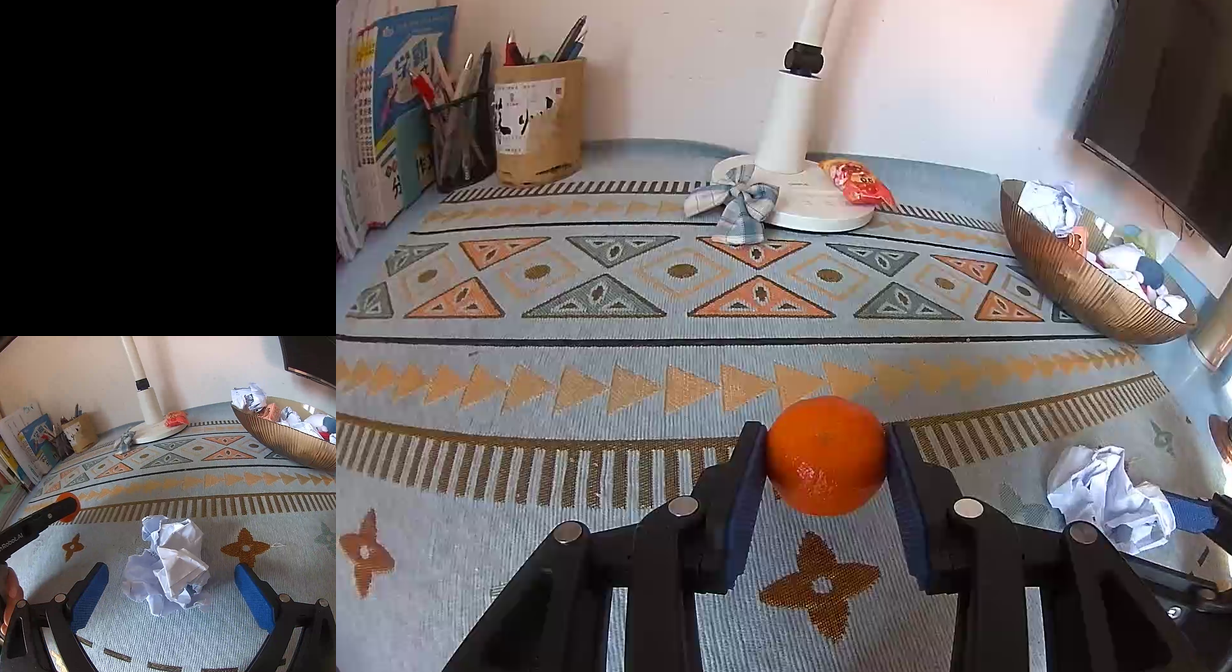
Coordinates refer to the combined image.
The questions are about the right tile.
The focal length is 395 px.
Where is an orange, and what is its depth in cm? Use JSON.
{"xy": [825, 455], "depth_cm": 10.2}
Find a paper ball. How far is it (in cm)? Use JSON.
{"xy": [1110, 496], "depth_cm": 13.4}
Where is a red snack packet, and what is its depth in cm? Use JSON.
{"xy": [860, 190], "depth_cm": 32.9}
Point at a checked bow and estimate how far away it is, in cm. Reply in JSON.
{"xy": [735, 206], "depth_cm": 28.0}
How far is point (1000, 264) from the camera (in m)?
0.377
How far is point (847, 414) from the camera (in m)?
0.112
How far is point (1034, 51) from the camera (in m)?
0.383
